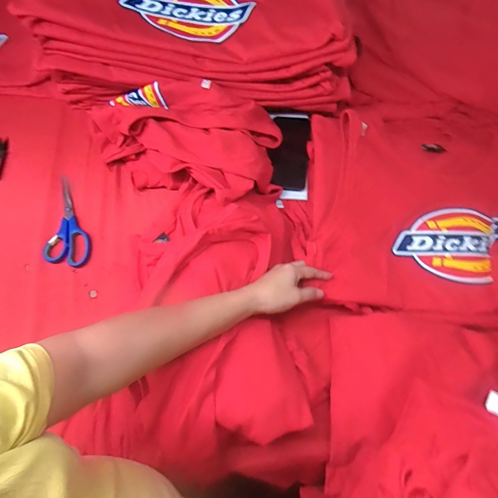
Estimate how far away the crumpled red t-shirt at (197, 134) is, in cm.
56.2
